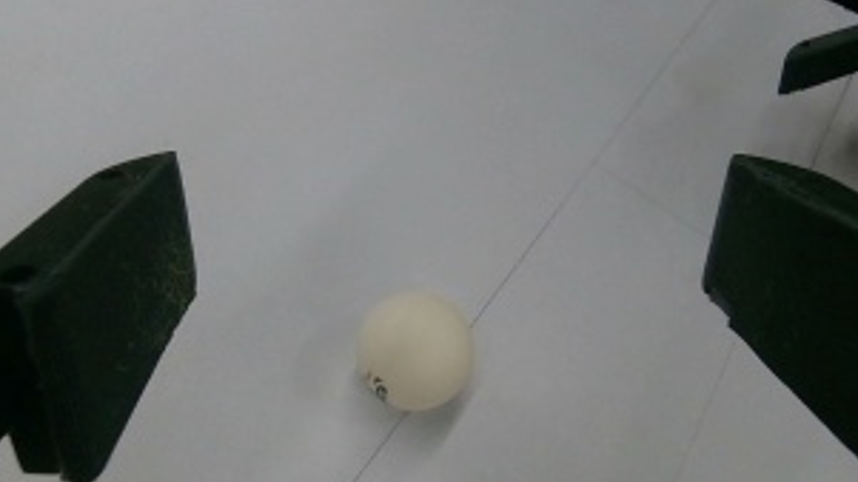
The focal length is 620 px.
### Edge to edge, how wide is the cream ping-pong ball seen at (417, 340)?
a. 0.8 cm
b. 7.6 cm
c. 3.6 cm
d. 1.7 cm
c

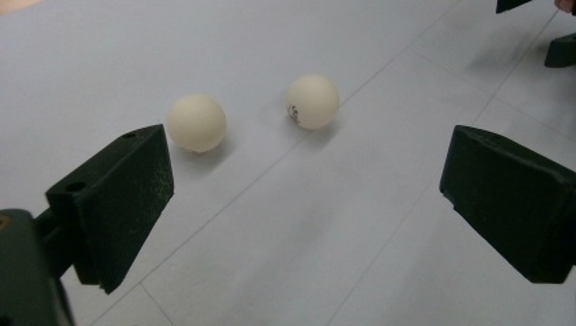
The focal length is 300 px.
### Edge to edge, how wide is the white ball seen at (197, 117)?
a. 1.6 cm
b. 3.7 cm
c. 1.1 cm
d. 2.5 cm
b

